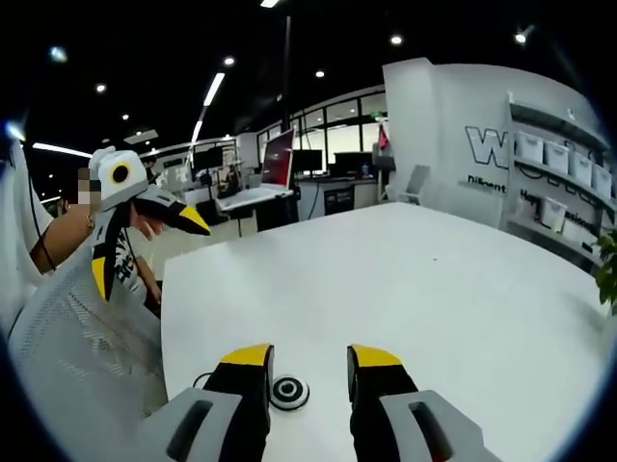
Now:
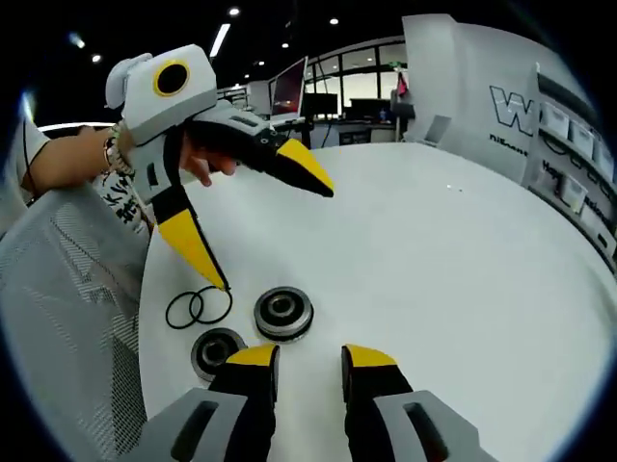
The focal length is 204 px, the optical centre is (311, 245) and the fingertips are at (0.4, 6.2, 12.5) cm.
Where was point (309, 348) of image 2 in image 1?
[308, 414]
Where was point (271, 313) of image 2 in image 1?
[280, 393]
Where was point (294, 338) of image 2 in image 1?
[297, 408]
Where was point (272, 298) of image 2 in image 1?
[280, 383]
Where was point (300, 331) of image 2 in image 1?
[302, 404]
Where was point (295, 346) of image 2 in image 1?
[298, 413]
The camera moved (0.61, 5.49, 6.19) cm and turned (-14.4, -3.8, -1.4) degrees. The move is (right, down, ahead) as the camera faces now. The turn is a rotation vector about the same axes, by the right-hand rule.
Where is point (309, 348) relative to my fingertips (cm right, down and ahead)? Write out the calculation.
Same point in image 1: (308, 414)
Lens distortion: too large to triangulate
Depth ≈ 13.1 cm
Right of the camera ≈ -0.1 cm
Down from the camera ≈ 7.3 cm
From the fingertips = (right, down, depth) − fingertips = (-0.1, 7.3, 13.1) − (0.4, 6.2, 12.5) = (-0.5, 1.1, 0.6) cm
Would closing now pinch that exact spot? maybe
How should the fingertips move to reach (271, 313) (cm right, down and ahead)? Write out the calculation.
Same point in image 1: (280, 393)
Lens distortion: too large to triangulate
Depth ≈ 13.4 cm
Right of the camera ≈ -2.8 cm
Down from the camera ≈ 4.7 cm
From the fingertips = (right, down, depth) − fingertips = (-2.8, 4.7, 13.4) − (0.4, 6.2, 12.5) = (-3.2, -1.5, 0.9) cm
Would closing now pinch that exact spot? maybe
